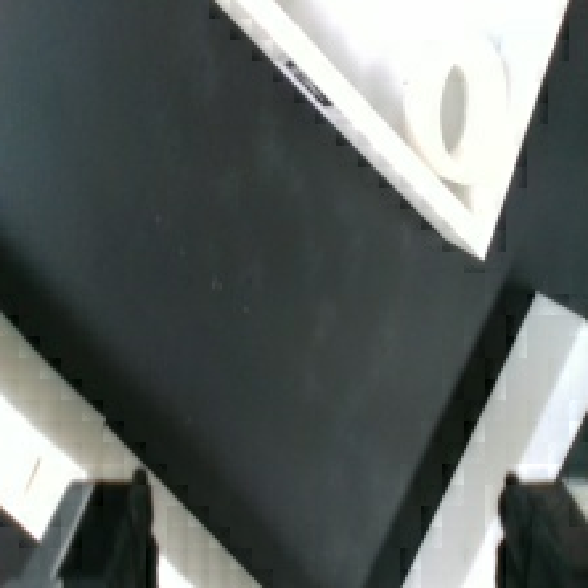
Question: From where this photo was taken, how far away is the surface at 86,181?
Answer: 0.165m

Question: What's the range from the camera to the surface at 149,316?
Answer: 0.176m

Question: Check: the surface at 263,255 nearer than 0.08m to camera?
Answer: no

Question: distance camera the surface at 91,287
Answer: 0.171m

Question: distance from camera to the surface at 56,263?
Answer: 0.167m

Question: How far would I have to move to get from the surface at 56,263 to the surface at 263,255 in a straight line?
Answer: 0.082m

